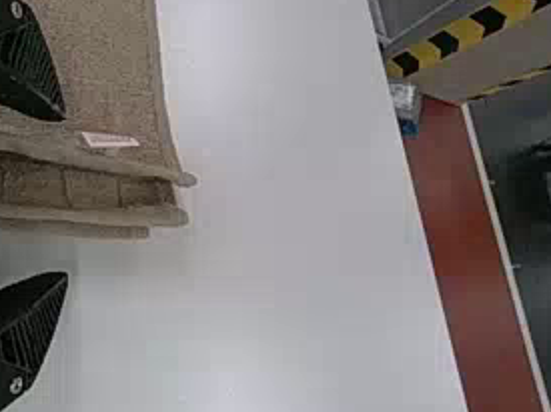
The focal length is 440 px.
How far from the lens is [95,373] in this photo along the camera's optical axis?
0.212m

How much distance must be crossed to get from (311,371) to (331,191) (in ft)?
0.470

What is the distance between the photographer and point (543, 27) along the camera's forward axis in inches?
79.06

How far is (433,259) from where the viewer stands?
218.7 cm

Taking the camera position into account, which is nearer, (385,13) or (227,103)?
(227,103)

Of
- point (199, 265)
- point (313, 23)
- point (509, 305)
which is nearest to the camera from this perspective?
point (199, 265)

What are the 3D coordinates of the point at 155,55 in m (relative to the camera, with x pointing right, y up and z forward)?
(-0.080, 0.100, 0.278)

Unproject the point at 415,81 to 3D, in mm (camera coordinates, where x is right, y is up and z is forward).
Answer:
(729, 661, 2366)

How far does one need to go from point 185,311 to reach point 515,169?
11.680 ft

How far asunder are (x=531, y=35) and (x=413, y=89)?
22.02 inches

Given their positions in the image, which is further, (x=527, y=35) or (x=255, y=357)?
(x=527, y=35)

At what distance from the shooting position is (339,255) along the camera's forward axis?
35.8 centimetres

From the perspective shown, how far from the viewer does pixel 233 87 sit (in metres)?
0.325

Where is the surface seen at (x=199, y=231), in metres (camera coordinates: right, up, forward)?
(-0.049, -0.016, 0.274)

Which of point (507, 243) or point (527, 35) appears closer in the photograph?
point (527, 35)

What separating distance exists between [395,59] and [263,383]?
2.177 meters

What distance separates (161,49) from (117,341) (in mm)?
188

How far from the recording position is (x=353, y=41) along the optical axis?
45.3cm

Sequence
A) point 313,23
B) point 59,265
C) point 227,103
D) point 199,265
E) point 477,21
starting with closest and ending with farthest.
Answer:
point 59,265 → point 199,265 → point 227,103 → point 313,23 → point 477,21

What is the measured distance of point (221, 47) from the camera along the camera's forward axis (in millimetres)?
327

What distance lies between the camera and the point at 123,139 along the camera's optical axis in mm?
249

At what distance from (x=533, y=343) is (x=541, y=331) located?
19.3cm

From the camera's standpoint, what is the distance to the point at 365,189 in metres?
0.404
